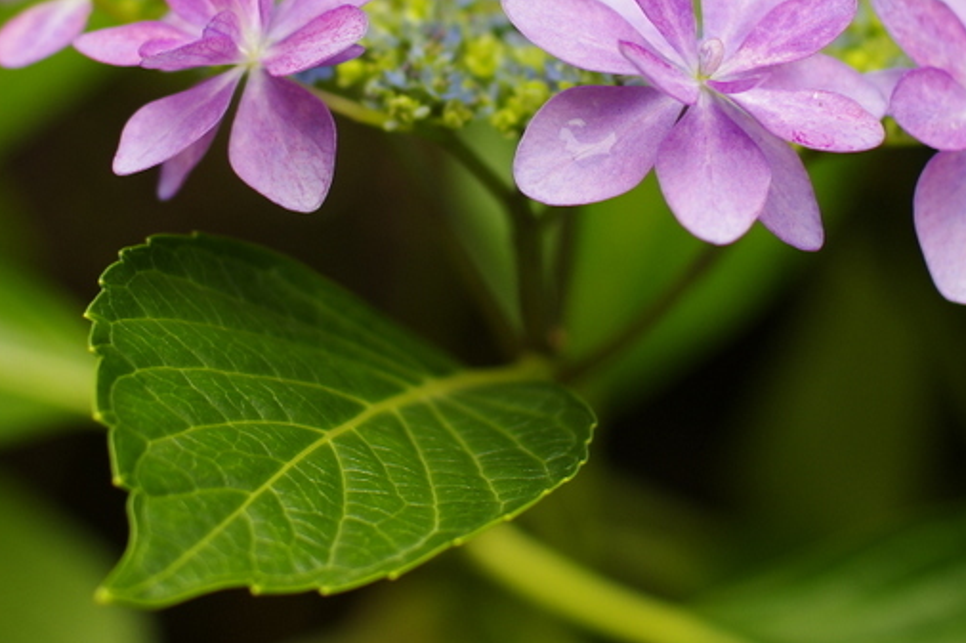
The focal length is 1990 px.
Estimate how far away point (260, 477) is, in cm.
19.9
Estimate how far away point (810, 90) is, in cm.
20.4
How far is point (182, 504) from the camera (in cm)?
19.1
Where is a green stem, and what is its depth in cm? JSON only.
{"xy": [646, 317], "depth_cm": 25.1}
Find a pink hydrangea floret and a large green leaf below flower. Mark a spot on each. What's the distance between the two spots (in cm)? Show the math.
Pink hydrangea floret: pixel (697, 84), depth ≈ 20.1 cm
Large green leaf below flower: pixel (302, 426), depth ≈ 21.0 cm
Offset across the image ≈ 5.5 cm
Depth offset = 21.0 - 20.1 = 0.9 cm
Distance = √(offset across the image² + depth offset²) = √(5.5² + 0.9²) = 5.6 cm
